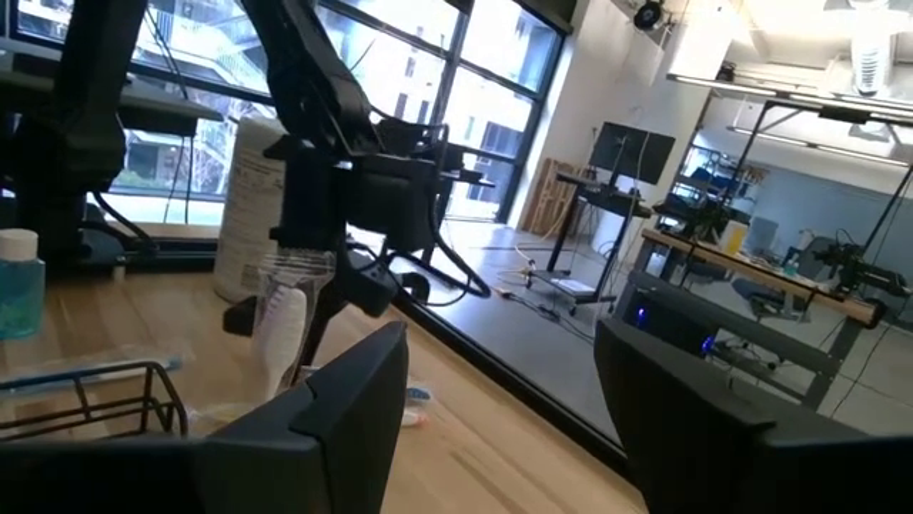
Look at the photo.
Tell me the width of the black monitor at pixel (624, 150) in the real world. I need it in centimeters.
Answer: about 32.7 cm
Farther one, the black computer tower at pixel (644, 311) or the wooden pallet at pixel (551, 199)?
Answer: the wooden pallet
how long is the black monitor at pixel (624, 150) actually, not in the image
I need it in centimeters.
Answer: about 53.5 cm
